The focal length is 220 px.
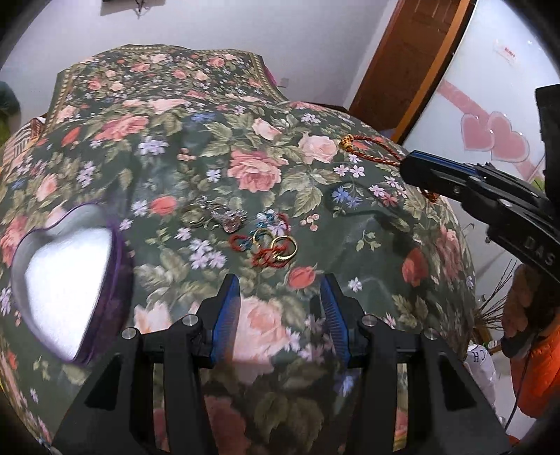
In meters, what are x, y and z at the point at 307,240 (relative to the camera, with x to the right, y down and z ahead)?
(0.020, 0.011, 0.161)

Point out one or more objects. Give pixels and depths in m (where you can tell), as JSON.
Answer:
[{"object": "heart-shaped purple tin", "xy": [67, 284]}, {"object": "charm", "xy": [224, 217], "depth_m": 0.169}, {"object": "wooden door", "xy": [403, 60], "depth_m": 1.226}]

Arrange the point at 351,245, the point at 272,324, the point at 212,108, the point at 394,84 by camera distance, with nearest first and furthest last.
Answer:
the point at 272,324 → the point at 351,245 → the point at 212,108 → the point at 394,84

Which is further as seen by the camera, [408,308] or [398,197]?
[398,197]

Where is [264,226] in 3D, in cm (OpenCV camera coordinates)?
(-1.3, 0.1, 17.1)

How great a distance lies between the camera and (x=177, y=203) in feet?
0.536

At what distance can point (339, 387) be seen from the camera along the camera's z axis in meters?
0.096

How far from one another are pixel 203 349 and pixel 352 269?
0.377ft

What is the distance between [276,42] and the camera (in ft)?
3.857

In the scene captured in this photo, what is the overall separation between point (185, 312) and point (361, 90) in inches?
92.59

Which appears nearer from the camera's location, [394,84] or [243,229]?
[243,229]

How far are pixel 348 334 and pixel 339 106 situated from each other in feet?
8.145

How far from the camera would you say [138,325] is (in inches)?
3.92

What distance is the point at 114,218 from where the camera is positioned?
135 millimetres

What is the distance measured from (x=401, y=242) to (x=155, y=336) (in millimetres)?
161

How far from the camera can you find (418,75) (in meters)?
1.174

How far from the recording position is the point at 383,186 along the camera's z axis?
0.551 feet

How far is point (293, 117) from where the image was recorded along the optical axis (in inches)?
9.87
